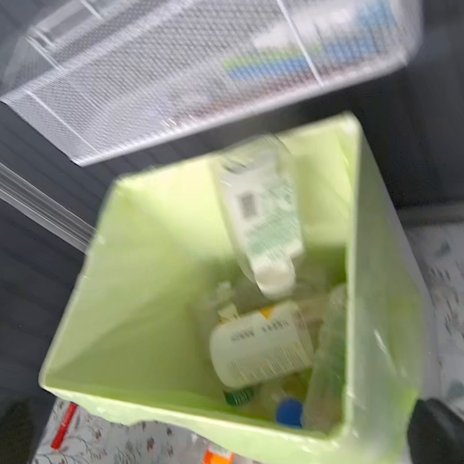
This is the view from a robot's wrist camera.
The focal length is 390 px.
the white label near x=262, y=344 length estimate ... 10.5 centimeters
